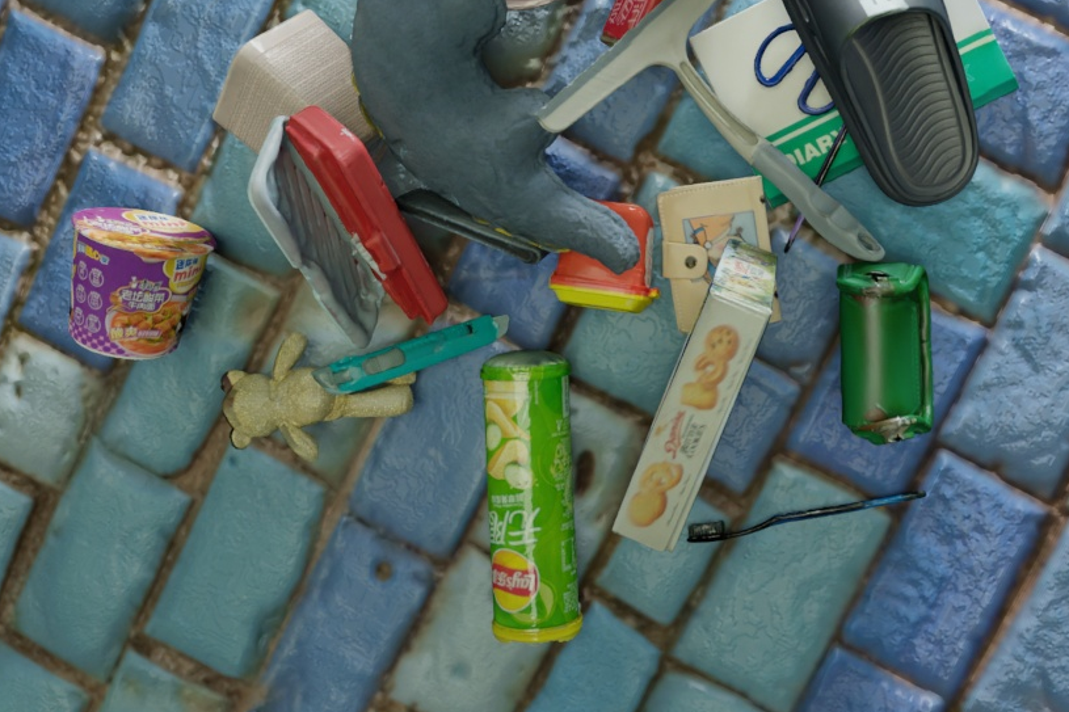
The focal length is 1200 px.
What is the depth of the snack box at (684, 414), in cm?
85.0
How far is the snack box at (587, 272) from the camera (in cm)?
91.8
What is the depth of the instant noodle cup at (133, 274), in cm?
96.5
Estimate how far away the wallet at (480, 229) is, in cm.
92.4
